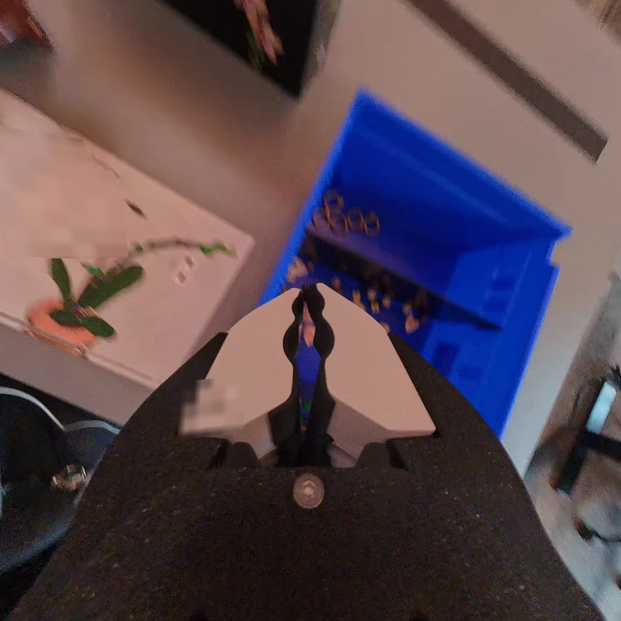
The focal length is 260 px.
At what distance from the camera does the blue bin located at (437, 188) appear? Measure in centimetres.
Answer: 22.8 centimetres
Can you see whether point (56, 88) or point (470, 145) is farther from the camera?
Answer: point (470, 145)
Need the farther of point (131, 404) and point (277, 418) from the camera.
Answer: point (131, 404)
